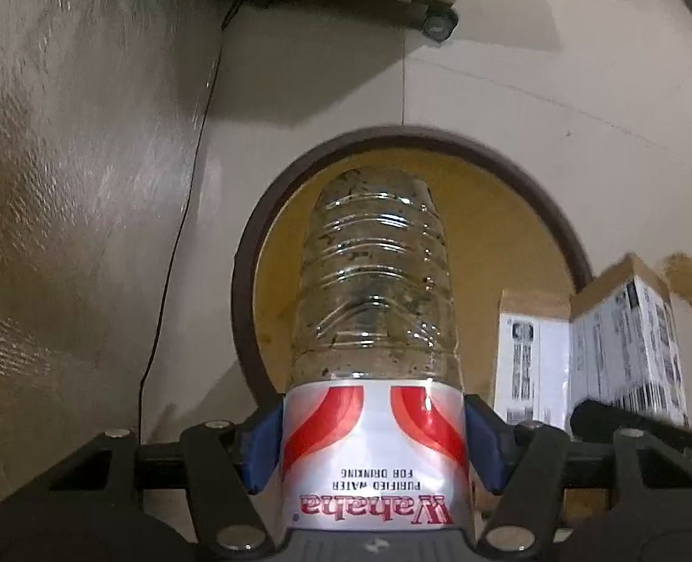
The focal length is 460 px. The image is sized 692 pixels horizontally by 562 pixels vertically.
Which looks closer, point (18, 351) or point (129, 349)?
point (18, 351)

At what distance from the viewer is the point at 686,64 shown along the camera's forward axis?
3.211 feet

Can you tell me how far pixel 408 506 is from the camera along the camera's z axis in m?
0.096

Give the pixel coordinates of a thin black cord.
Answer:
(172, 255)

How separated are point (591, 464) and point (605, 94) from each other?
957 millimetres

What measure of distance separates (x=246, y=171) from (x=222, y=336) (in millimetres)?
210

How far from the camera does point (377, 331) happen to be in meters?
0.130

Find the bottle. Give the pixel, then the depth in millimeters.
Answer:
(372, 304), 137 millimeters

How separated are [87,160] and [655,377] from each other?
0.311 m

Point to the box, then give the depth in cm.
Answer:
(590, 341), 19.6 cm

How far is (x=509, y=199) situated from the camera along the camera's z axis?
1.059 feet

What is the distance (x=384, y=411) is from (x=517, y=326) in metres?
0.134

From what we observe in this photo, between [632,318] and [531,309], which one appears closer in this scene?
[632,318]

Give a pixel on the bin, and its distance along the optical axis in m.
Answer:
[248,279], 0.247 m

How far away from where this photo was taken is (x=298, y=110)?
604mm

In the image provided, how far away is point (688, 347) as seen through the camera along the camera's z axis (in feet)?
2.059

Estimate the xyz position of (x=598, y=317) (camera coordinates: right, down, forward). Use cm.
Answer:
(12.2, 1.7, 19.8)

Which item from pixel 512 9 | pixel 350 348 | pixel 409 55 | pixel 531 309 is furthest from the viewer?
pixel 512 9

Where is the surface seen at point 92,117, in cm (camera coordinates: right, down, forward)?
(-14.9, -9.6, 22.6)

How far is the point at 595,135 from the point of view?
0.732 metres

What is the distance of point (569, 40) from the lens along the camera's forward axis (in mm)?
825
